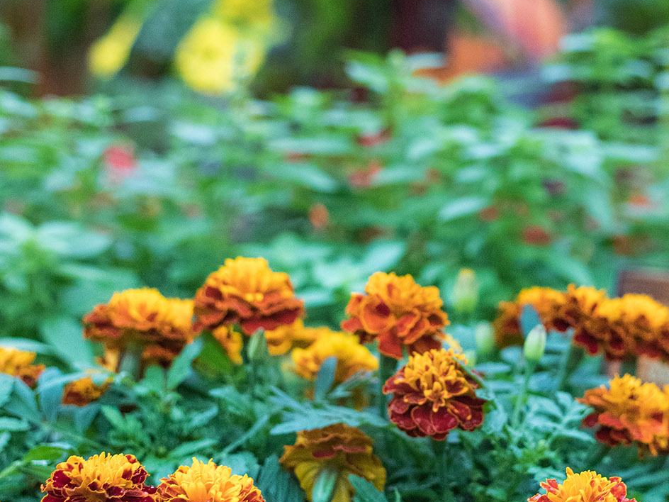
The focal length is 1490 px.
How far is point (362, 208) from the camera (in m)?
0.992
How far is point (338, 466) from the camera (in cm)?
65.0
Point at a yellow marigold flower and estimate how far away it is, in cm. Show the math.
Position in the image: (142, 325)
Opposite edges: (83, 320), (191, 329)
Apparent span = √((191 - 83)² + (329 - 320)²) = 108 px
Real span ≈ 5.1 cm
Depth = focal length · real span / apparent span = 1490 · 5.1 / 108 = 70.4 cm
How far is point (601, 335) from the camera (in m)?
0.685
